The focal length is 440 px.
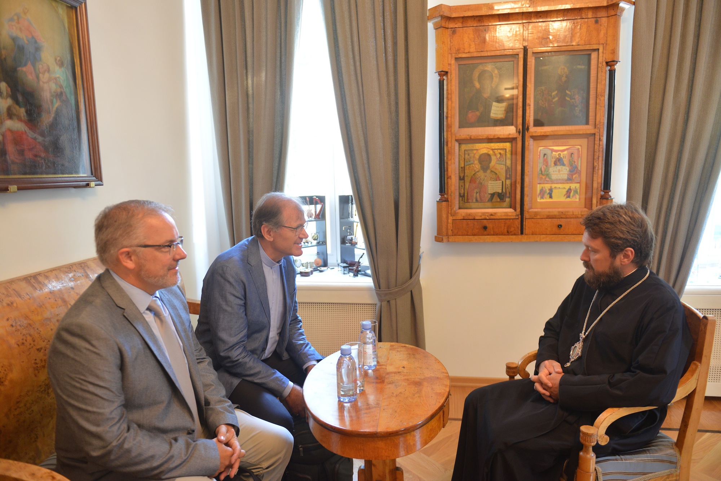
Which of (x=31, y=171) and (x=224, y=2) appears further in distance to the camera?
(x=224, y=2)

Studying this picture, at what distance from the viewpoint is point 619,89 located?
2.84 meters

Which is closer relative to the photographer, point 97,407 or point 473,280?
point 97,407

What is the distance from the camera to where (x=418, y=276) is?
120 inches

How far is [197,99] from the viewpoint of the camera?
10.8 ft

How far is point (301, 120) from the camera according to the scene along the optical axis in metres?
3.42

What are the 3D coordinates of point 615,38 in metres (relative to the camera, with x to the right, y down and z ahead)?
(1.52, -1.20, 2.63)

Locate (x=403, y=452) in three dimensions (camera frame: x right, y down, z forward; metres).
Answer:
(0.15, 0.73, 1.52)

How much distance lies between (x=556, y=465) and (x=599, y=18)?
2.49m

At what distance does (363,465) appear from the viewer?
2.20m

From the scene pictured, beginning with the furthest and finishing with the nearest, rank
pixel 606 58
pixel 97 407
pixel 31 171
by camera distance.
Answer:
pixel 606 58, pixel 31 171, pixel 97 407

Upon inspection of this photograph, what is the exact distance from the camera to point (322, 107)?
3.38 meters

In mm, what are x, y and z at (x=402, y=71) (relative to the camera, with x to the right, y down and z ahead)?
(270, -1091, 2867)

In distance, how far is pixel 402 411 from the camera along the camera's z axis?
161cm

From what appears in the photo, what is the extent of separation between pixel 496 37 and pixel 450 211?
1.12 m

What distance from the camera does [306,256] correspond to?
3.50 meters

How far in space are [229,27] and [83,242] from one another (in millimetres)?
1751

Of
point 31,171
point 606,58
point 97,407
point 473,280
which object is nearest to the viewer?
point 97,407

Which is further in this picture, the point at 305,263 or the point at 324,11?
the point at 305,263

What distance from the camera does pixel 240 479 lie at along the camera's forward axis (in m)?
1.70

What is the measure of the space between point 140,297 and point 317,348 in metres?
1.97

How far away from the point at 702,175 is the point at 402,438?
100 inches

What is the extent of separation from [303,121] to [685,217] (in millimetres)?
2658
